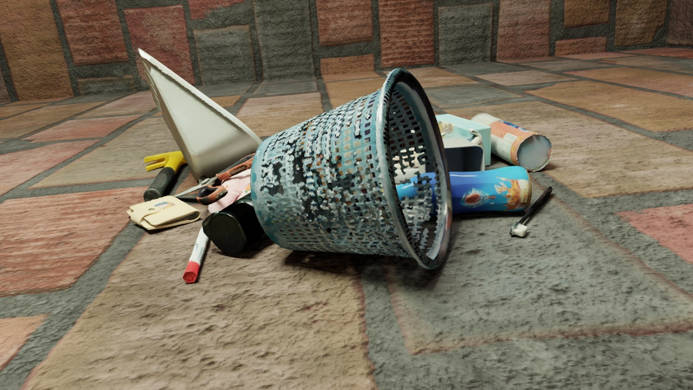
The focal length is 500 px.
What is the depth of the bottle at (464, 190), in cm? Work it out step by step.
Edges: (398, 192), (531, 188)
Physical span parallel to the image plane: about 19.0 cm
Span in pixels = sqrt((531 - 398)^2 + (192 - 188)^2) = 133 px
Depth = focal length * physical span / span in pixels = 500 * 19.0 / 133 = 71.4 cm
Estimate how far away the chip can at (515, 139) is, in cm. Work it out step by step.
Edges: (470, 119), (551, 153)
Physical span parallel to the image plane: about 16.8 cm
Span in pixels = sqrt((551 - 470)^2 + (153 - 119)^2) = 88 px
Depth = focal length * physical span / span in pixels = 500 * 16.8 / 88 = 95.5 cm
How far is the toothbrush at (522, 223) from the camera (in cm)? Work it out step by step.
Edges: (549, 186), (517, 237)
Physical span parallel to the image plane: about 8.4 cm
Span in pixels = sqrt((549 - 517)^2 + (237 - 186)^2) = 60 px
Depth = focal length * physical span / span in pixels = 500 * 8.4 / 60 = 70.0 cm
